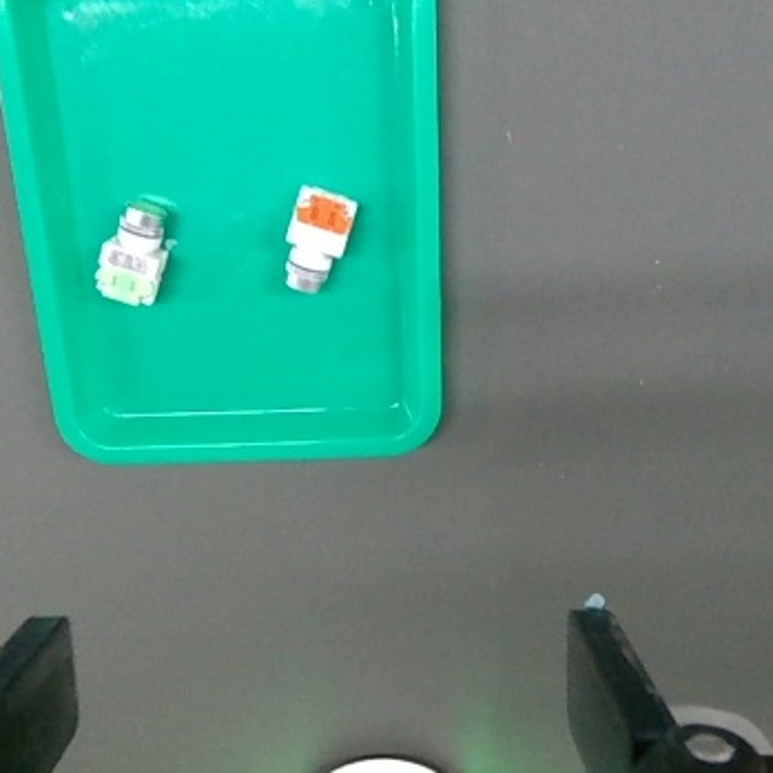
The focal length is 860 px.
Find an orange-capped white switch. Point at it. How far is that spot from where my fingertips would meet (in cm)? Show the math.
Where the fingertips would meet: pixel (325, 673), depth ≈ 16.4 cm
Orange-capped white switch: pixel (320, 238), depth ≈ 54.7 cm
Ahead = object depth - fingertip depth = 54.7 - 16.4 = 38.3 cm
Right of the fingertips ≈ -2.7 cm
Down from the fingertips ≈ -13.2 cm
Distance = sqrt(ahead^2 + right^2 + down^2) = sqrt(38.3^2 + (-2.7)^2 + (-13.2)^2) = 40.6 cm
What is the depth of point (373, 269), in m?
0.57
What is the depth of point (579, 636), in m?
0.14
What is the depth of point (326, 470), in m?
0.62
